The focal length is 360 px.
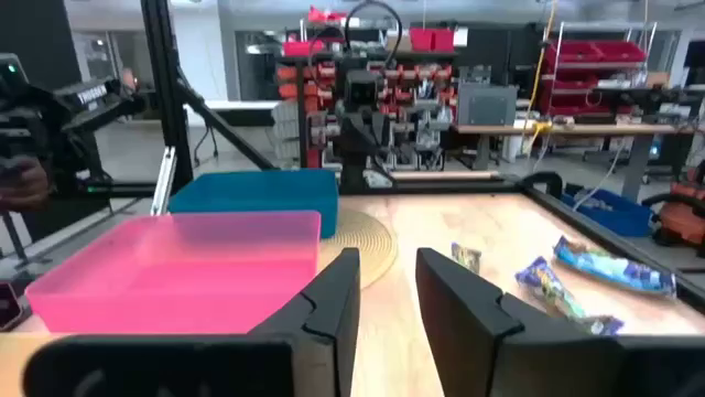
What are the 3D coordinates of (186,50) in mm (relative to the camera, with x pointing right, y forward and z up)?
(-1809, 3847, 1625)

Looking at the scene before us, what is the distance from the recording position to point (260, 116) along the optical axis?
103.49 inches

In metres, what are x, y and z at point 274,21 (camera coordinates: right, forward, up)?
(-0.831, 3.758, 1.887)

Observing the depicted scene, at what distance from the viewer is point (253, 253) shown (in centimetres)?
49.8

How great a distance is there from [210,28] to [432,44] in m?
2.72

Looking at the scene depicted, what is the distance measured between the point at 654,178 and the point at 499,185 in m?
3.42

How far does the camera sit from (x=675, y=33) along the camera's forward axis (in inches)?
128.70

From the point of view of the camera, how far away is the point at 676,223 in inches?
85.44

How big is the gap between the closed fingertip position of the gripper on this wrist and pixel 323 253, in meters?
0.41

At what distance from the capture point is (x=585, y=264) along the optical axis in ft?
1.47

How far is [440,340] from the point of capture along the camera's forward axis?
85 millimetres

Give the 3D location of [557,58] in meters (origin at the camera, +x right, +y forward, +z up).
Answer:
(1.595, 2.759, 1.098)

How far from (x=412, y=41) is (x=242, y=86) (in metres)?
2.46

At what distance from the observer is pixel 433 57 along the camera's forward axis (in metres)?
2.17

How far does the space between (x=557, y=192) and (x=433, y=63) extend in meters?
1.63

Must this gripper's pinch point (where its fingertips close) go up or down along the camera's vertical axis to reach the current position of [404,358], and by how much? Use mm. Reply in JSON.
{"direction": "down", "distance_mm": 122}

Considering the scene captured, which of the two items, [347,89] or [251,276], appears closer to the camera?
[251,276]

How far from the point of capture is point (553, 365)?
0.149ft

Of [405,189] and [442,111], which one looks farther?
[442,111]

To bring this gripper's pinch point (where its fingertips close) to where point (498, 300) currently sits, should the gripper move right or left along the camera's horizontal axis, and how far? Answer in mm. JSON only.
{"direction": "right", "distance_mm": 18}

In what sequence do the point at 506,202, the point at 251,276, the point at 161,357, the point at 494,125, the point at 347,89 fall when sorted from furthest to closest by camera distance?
the point at 494,125 > the point at 506,202 > the point at 347,89 > the point at 251,276 > the point at 161,357

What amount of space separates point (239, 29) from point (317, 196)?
12.365 ft

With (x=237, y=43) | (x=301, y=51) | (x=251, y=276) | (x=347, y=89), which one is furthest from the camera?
(x=237, y=43)

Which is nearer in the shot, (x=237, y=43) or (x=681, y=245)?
(x=681, y=245)

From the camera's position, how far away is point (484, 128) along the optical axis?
6.648 ft

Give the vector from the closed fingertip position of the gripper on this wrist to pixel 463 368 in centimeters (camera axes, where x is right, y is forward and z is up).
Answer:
(1.2, -3.6, -1.6)

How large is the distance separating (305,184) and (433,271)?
0.59 metres
